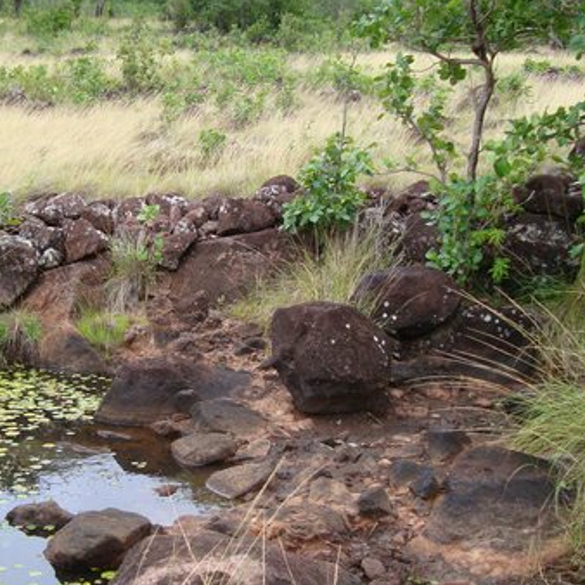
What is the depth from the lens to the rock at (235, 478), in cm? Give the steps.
Edge pixels: (205, 487), (274, 466)
True size across the line of sight ≈ 39.6 cm
Apparent size = sqrt((274 - 205)^2 + (487 - 466)^2) = 72 px
Focal length ≈ 1080 px
Distance = focal length * true size / apparent size = 1080 * 39.6 / 72 = 594.0 cm
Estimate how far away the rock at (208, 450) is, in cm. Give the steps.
Edge pixels: (170, 449), (237, 449)
True size across the line of sight ≈ 39.7 cm
Apparent size = 237 - 170 = 67 px
Distance = focal length * true size / apparent size = 1080 * 39.7 / 67 = 639.9 cm
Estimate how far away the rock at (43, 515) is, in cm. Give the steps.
Edge pixels: (5, 517), (72, 516)
True size across the line of sight ≈ 33.4 cm
Apparent size = sqrt((72 - 5)^2 + (517 - 516)^2) = 67 px
Distance = focal length * true size / apparent size = 1080 * 33.4 / 67 = 538.4 cm
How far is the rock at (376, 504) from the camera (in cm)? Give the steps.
Edge pixels: (355, 503), (391, 503)
True size across the line of sight ≈ 17.7 cm
Apparent size = 391 - 355 = 36 px
Distance = focal length * true size / apparent size = 1080 * 17.7 / 36 = 531.0 cm
